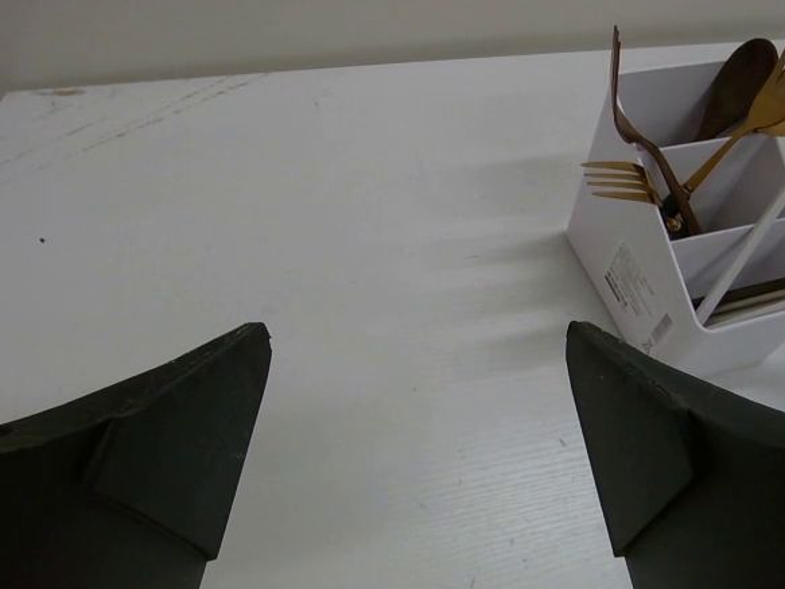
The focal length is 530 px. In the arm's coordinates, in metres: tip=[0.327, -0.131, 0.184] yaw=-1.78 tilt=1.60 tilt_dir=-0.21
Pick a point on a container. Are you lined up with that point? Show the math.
Container: pixel (633, 268)
Spot straight below the gripper: (411, 519)
Error right in the picture: about 0.133 m
Error up in the picture: about 0.128 m
Picture right, in the arm's axes = (cos(yaw), sin(yaw)) = (cos(-1.78), sin(-1.78)) = (-0.208, -0.978)
Picture up, in the arm's axes = (-sin(yaw), cos(yaw)) = (0.978, -0.208)
Move = error right * picture right + error up * picture up = 0.133 * (-0.208, -0.978) + 0.128 * (0.978, -0.208) = (0.098, -0.157) m
Target = tip + move = (0.327, -0.131) + (0.098, -0.157) = (0.425, -0.288) m
Length of the move = sqrt(0.098^2 + (-0.157)^2) = 0.185 m
Lined up (within 0.02 m)? 0.185 >= 0.02, so no
